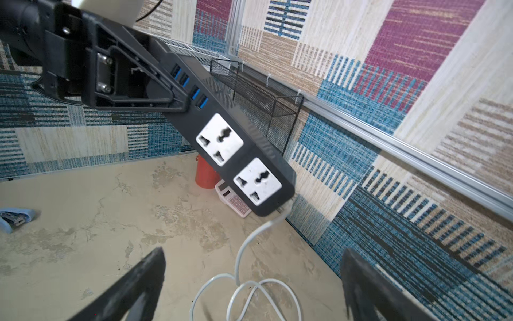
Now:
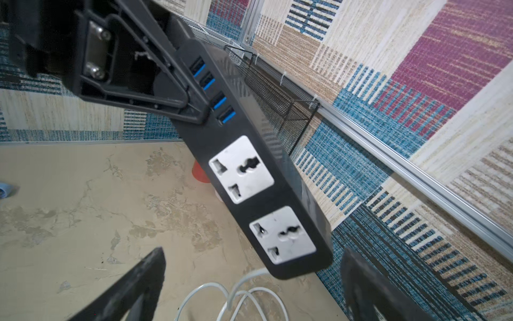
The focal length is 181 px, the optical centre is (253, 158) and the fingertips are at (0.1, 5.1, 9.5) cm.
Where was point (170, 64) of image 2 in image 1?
[156, 72]
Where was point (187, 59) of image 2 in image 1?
[167, 67]
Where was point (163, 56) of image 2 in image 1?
[150, 68]
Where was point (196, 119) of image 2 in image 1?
[181, 109]
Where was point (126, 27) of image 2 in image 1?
[123, 53]
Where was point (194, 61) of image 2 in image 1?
[172, 68]
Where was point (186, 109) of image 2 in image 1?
[173, 102]
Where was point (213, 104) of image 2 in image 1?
[191, 96]
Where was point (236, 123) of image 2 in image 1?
[209, 106]
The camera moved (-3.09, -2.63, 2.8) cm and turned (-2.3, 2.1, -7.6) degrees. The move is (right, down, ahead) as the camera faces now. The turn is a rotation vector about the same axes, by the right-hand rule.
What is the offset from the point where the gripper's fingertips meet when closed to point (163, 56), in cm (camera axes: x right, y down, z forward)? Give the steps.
Match in image 1: (150, 68)
Lens distortion: small
Without the rotation = (150, 68) rotated by (2.3, -2.1, 7.6) degrees = (153, 43)
Shift in y = 43 - 56 = -13 px
Pixels from centre = 43 - 158 = -115 px
Depth = (focal length · move down - pixels from centre · move ahead) / shift = (181 · (-2.63) - (-115) · 2.8) / (-13) = (-476.03 - (-322)) / (-13) = -154.03 / (-13) = 11.8 cm
Right of the camera ≈ -5.9 cm
Down from the camera ≈ -6.2 cm
Offset = (right, down, depth) - fingertips = (-5.9, -6.2, 11.8) - (0.1, 5.1, 9.5) = (-6.0, -11.3, 2.3) cm
Between the fingers? no
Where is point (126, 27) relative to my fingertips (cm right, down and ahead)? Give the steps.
Match in image 1: (123, 53)
Lens distortion: small, but non-square pixels can throw off triangulation
Depth ≈ 11.4 cm
Right of the camera ≈ -8.0 cm
Down from the camera ≈ -7.7 cm
Offset = (right, down, depth) - fingertips = (-8.0, -7.7, 11.4) - (0.1, 5.1, 9.5) = (-8.1, -12.8, 1.9) cm
Between the fingers? no
